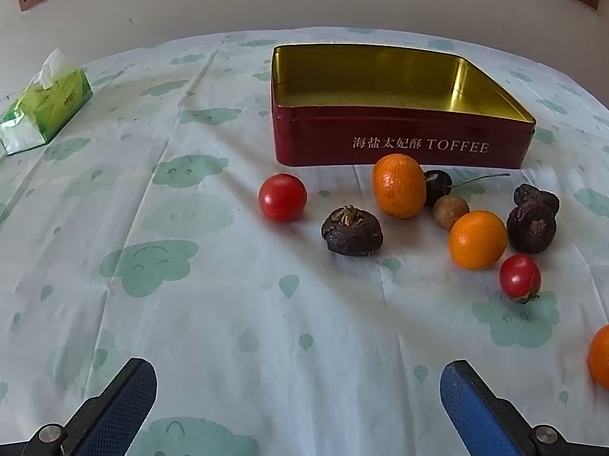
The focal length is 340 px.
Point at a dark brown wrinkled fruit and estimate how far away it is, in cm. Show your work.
Position in the image: (351, 232)
Edges: (321, 230), (381, 230)
Size in the image = 381 - 321 = 60 px
Real size ~ 3.5 cm
Distance from the camera = focal length * real size / size in the image = 340 * 3.5 / 60 = 19.8 cm
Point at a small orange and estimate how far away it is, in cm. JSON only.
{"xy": [476, 241], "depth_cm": 17.5}
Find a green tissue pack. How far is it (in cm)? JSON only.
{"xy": [53, 96], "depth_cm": 31.9}
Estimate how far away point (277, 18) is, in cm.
61.0
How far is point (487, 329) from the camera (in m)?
0.167
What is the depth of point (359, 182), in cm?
24.4
